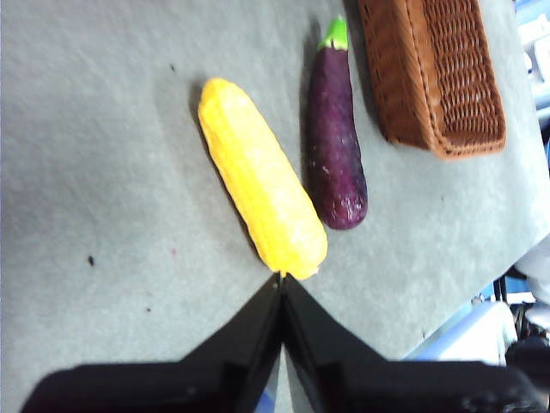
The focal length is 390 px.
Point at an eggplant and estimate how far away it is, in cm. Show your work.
Pixel: (335, 138)
Edge pixels: (319, 43), (342, 229)
Size in pixels = sqrt((342 - 319)^2 + (229 - 43)^2) = 187 px
Physical size: about 14.9 cm
Distance from the camera = focal length * physical size / size in pixels = 390 * 14.9 / 187 = 31.1 cm
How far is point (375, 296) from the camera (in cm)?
33.9
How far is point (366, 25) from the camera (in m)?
0.372
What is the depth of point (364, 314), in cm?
32.6
